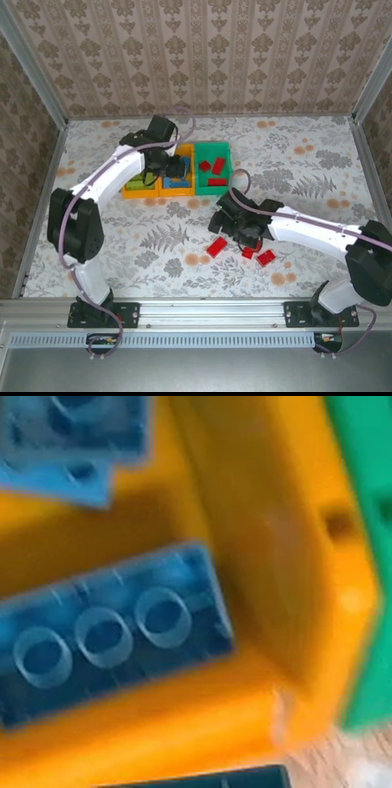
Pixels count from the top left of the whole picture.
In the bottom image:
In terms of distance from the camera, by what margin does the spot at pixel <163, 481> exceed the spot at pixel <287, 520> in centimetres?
6

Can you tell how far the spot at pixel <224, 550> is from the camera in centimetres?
21

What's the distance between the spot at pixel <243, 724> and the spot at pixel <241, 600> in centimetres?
4

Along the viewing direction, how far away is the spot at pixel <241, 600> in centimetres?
21

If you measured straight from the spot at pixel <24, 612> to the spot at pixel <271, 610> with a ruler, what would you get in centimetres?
6

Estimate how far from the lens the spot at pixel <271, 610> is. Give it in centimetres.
19

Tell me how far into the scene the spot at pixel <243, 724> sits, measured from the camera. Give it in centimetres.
18

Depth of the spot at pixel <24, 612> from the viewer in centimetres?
19

